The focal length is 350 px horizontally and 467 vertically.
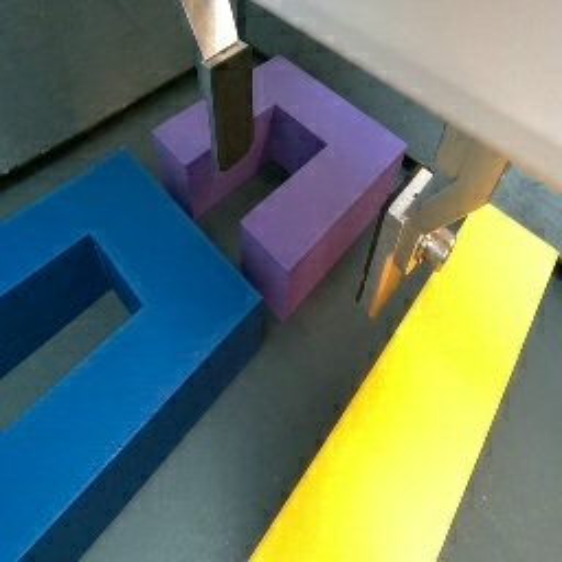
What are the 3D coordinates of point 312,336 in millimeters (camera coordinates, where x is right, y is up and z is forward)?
(18, -19, 164)

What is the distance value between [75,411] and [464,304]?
0.142m

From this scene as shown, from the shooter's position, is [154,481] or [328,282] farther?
[328,282]

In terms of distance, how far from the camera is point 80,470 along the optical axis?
103mm

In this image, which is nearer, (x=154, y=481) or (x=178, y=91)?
(x=154, y=481)

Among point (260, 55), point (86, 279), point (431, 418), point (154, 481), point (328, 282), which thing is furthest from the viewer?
point (260, 55)

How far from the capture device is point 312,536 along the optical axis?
0.092 metres

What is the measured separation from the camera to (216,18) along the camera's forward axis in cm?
14.2

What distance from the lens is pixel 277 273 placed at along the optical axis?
0.150 meters

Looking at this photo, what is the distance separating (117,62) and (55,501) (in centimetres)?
20.4

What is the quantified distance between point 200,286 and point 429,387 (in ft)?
0.288

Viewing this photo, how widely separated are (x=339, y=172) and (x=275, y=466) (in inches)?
4.31

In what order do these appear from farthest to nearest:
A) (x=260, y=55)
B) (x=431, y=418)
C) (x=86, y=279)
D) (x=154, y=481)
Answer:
(x=260, y=55) → (x=86, y=279) → (x=154, y=481) → (x=431, y=418)

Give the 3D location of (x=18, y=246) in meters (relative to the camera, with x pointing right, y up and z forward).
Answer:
(-0.105, 0.011, 0.140)

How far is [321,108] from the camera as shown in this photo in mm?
201

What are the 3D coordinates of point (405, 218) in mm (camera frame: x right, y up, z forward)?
(40, 15, 106)

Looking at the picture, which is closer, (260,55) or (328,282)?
(328,282)

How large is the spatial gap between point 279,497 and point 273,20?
0.254 metres

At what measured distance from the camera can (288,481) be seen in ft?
0.439

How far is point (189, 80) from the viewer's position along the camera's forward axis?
260mm

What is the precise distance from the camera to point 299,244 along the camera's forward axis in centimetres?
15.1

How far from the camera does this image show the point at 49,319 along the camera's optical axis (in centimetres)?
15.0

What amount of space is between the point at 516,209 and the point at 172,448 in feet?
0.673
